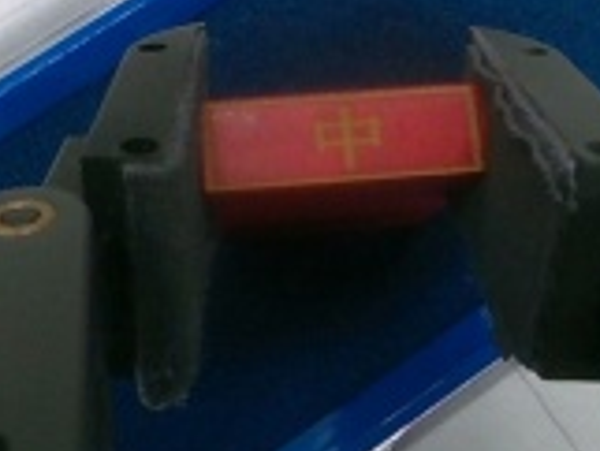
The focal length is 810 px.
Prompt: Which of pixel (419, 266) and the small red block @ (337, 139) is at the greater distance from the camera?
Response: Pixel (419, 266)

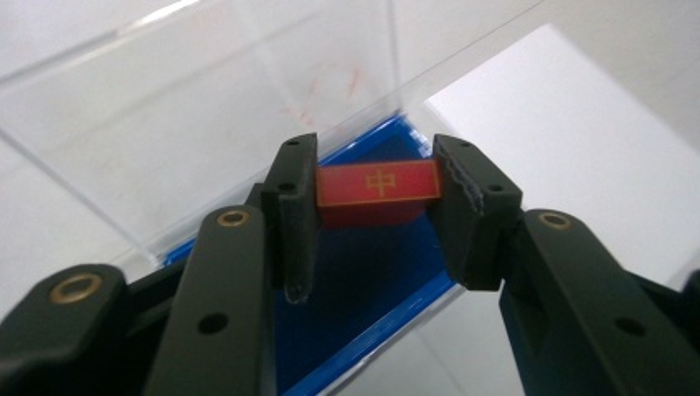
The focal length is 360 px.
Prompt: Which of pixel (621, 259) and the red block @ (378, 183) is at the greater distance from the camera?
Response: Pixel (621, 259)

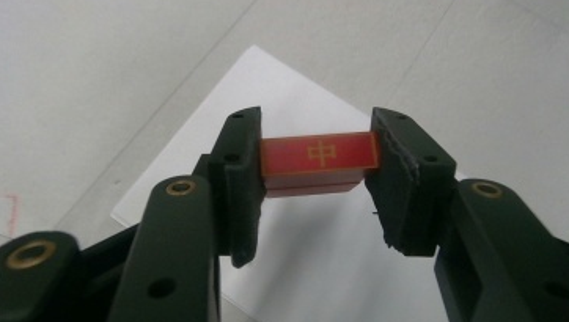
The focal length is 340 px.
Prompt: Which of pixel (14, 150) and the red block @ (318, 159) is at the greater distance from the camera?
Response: Pixel (14, 150)

